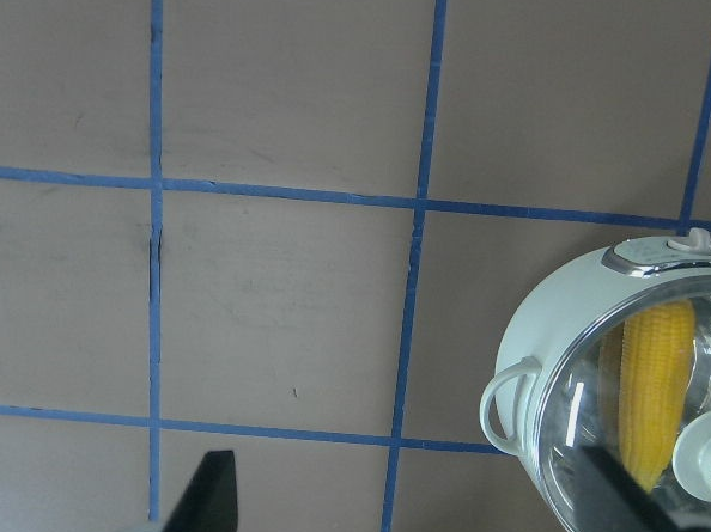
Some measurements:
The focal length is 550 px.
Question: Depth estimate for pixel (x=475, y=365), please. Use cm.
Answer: That's 53.1 cm.

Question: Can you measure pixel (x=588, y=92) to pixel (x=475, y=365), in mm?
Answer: They're about 266 mm apart.

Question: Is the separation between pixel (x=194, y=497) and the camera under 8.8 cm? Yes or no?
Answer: no

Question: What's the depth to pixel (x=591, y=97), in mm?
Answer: That's 477 mm.

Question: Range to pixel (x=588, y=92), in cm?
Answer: That's 47.6 cm.

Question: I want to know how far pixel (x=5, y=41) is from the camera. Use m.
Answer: 0.476 m.

